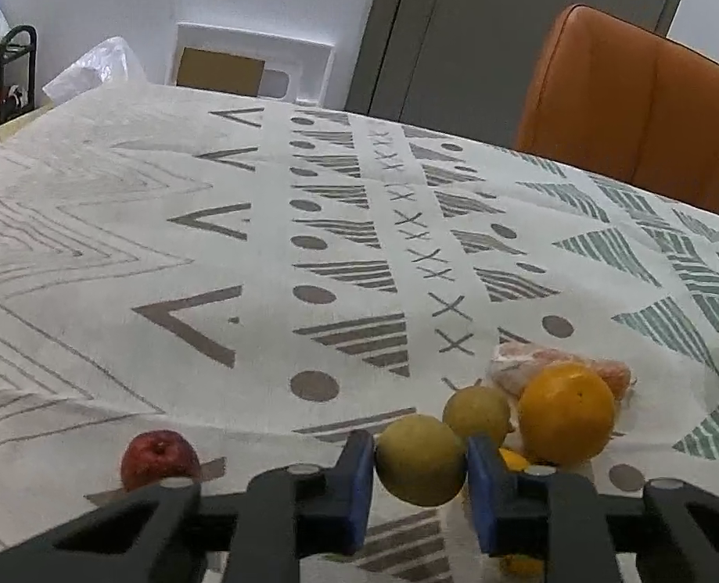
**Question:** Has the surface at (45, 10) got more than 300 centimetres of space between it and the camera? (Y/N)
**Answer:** N.

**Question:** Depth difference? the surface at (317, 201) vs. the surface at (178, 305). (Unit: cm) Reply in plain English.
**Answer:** Taking the surface at (178, 305) as the reference, the surface at (317, 201) is farther away by 10.8 centimetres.

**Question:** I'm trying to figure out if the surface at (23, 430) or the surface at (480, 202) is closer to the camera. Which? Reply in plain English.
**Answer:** Checking the surface at (23, 430) against the surface at (480, 202), the one with less depth is the surface at (23, 430).

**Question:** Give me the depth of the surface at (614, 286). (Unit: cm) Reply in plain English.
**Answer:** The distance between the camera and the surface at (614, 286) comes out to 33.7 centimetres.

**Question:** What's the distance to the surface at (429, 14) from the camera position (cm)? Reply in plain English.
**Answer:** The photo places the surface at (429, 14) at a depth of 152.1 centimetres.

